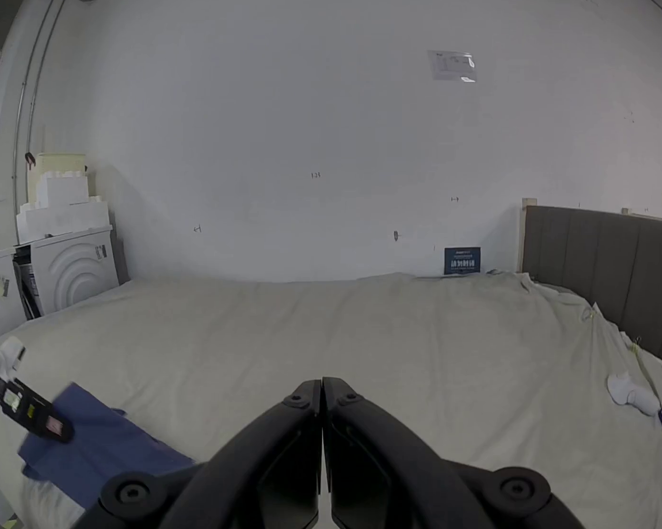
Prompt: I want the depth gap: how far behind the spot at 387,325 is the spot at 259,273?
Response: 0.60 metres

Prompt: I want the depth gap: how far behind the spot at 527,384 is the spot at 153,202?
Response: 0.92 metres

Prompt: Camera distance of the spot at 309,236?
Response: 1.22 metres

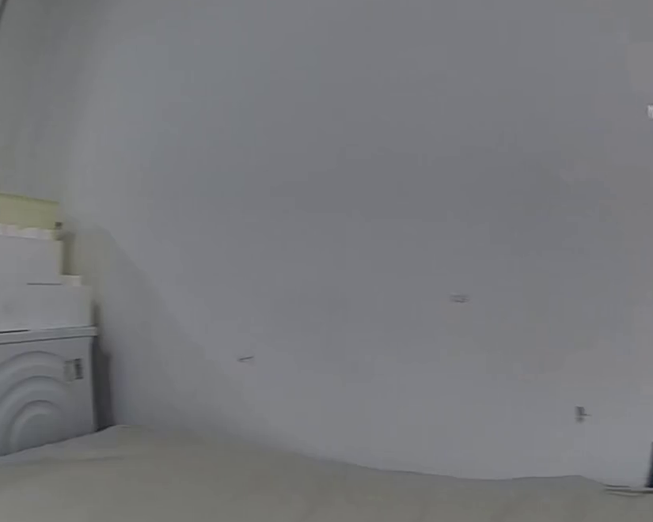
Prompt: I want the depth gap: how far behind the spot at 467,346 is the spot at 191,52?
Response: 0.51 metres

Prompt: Camera distance of the spot at 22,280?
Response: 1.27 metres

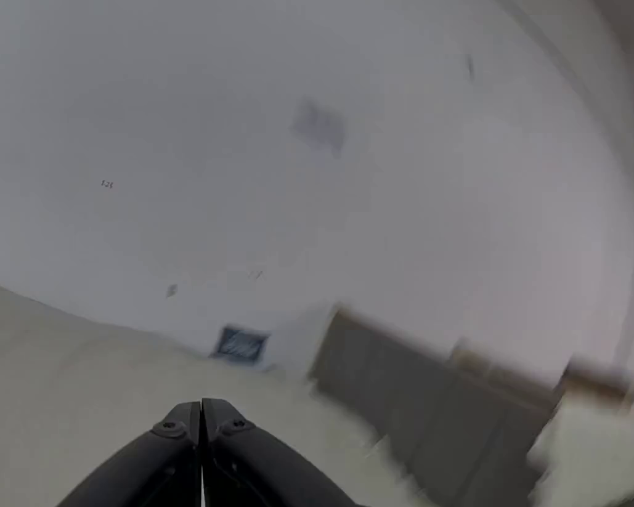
Prompt: Camera distance of the spot at 292,317?
Response: 1.34 metres

